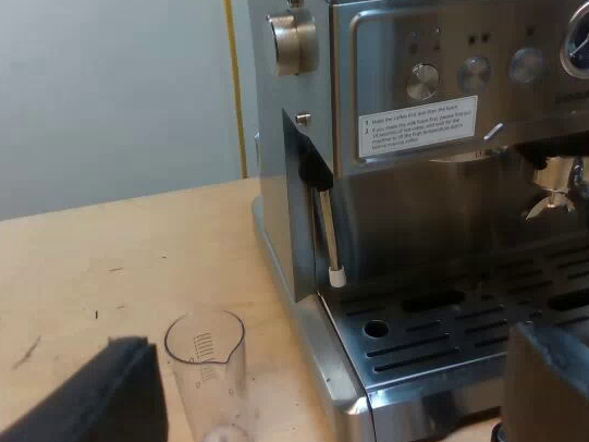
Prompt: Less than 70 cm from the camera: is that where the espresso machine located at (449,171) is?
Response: yes

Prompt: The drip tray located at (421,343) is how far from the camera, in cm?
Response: 48.4

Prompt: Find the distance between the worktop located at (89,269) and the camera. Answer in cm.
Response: 67.4

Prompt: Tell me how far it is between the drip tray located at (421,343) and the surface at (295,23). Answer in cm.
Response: 24.6

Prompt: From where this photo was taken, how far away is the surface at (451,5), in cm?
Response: 32.6

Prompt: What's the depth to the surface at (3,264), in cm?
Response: 69.1

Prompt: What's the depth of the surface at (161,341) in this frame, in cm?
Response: 58.0

